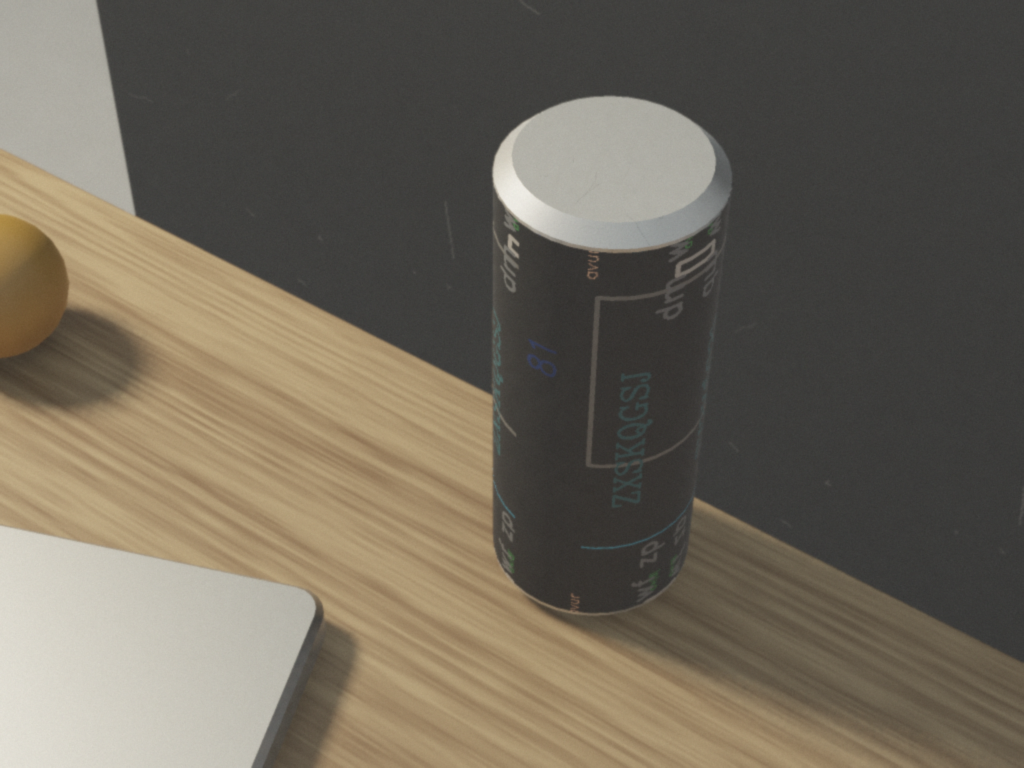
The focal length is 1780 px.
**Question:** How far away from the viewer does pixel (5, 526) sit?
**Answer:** 47.5 cm

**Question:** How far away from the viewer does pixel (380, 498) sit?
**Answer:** 49.8 cm

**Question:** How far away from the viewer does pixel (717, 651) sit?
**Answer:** 46.2 cm

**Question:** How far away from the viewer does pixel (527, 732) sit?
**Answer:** 44.4 cm

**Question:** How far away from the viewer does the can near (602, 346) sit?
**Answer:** 39.6 cm

